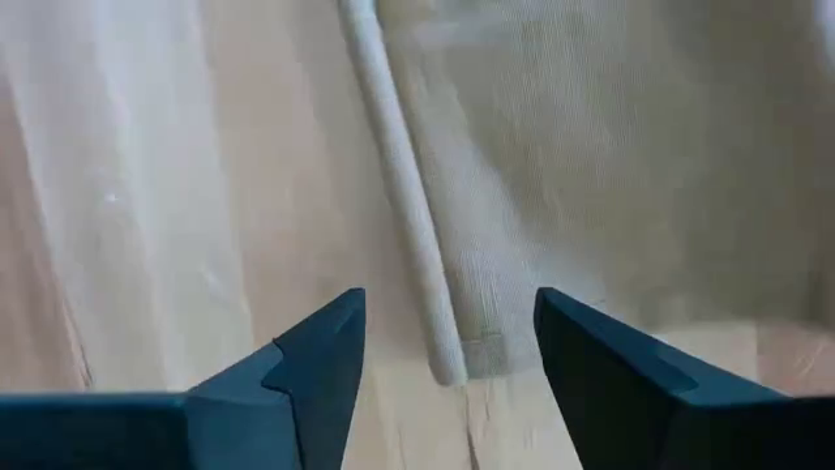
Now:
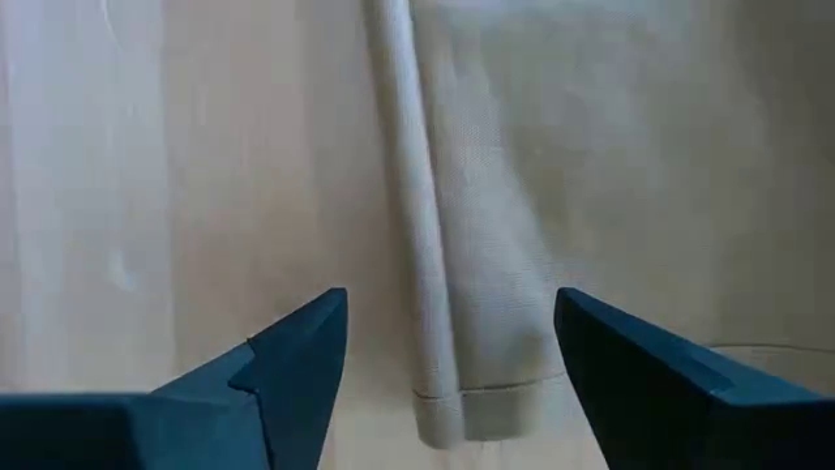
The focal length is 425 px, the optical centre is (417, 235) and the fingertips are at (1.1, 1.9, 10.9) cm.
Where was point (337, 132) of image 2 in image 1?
[347, 152]
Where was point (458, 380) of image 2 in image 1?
[458, 337]
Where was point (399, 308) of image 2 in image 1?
[409, 280]
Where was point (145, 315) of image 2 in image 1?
[229, 305]
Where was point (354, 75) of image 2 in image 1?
[352, 105]
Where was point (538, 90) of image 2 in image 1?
[497, 95]
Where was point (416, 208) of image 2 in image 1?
[413, 216]
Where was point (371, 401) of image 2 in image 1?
[396, 351]
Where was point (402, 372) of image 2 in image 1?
[416, 329]
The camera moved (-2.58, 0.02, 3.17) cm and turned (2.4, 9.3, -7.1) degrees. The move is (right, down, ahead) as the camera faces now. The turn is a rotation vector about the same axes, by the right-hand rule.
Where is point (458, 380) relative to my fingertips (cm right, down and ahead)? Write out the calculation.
Same point in image 1: (458, 337)
Lens distortion: small
Without the rotation = (458, 337) rotated by (-2.4, -9.3, 7.1) degrees = (375, 356)
Parallax in x = 375 - 458 = -83 px
Pixels from centre = 375 - 417 = -42 px
Depth = (focal length · move right - pixels from centre · move ahead) / parallax = (425 · (-2.58) - (-42) · 3.17) / (-83) = (-1096.5 - (-133.14)) / (-83) = -963.36 / (-83) = 11.6 cm
Right of the camera = (x - centre x) · depth / focal length = (458 - 417) · 11.6 / 425 = 1.1 cm
Down from the camera = (y - centre y) · depth / focal length = (380 - 235) · 11.6 / 425 = 4.0 cm
Offset = (right, down, depth) - fingertips = (1.1, 4.0, 11.6) - (1.1, 1.9, 10.9) = (0.0, 2.1, 0.7) cm
Is that point where the fingertips would close? no
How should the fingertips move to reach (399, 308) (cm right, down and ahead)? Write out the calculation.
Same point in image 1: (409, 280)
Lens distortion: small
Without the rotation = (409, 280) rotated by (-2.4, -9.3, 7.1) degrees = (332, 293)
Parallax in x = 332 - 399 = -67 px
Pixels from centre = 332 - 417 = -85 px
Depth = (focal length · move right - pixels from centre · move ahead) / parallax = (425 · (-2.58) - (-85) · 3.17) / (-67) = (-1096.5 - (-269.45)) / (-67) = -827.05 / (-67) = 12.3 cm
Right of the camera = (x - centre x) · depth / focal length = (399 - 417) · 12.3 / 425 = -0.5 cm
Down from the camera = (y - centre y) · depth / focal length = (308 - 235) · 12.3 / 425 = 2.1 cm
Offset = (right, down, depth) - fingertips = (-0.5, 2.1, 12.3) - (1.1, 1.9, 10.9) = (-1.6, 0.2, 1.4) cm
Is that point where the fingertips would close? maybe
